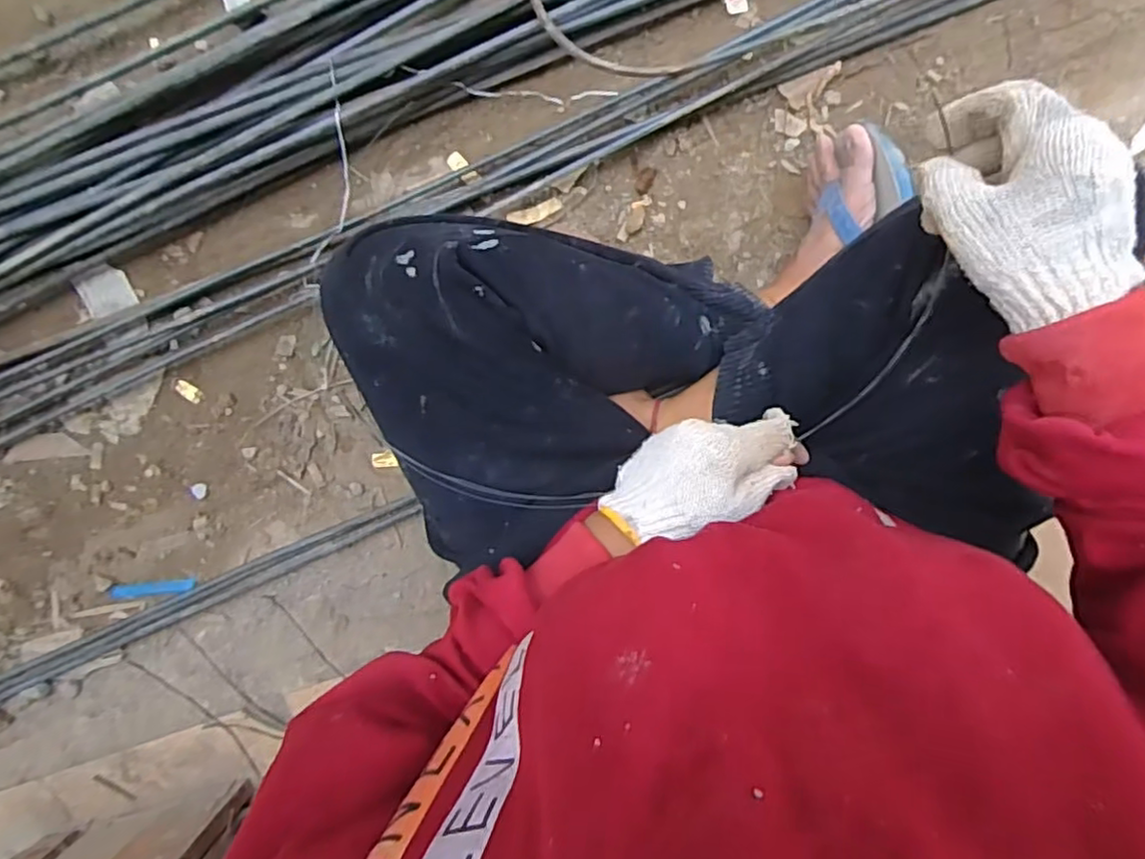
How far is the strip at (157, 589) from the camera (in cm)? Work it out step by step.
Endpoints: (107, 594), (196, 585)
Physical span ≈ 9.8 cm
Span in the image = √((196 - 107)² + (594 - 585)²) = 89 px
Focal length ≈ 660 px
Distance from the camera = focal length × physical span / span in the image = 660 × 9.8 / 89 = 72.7 cm
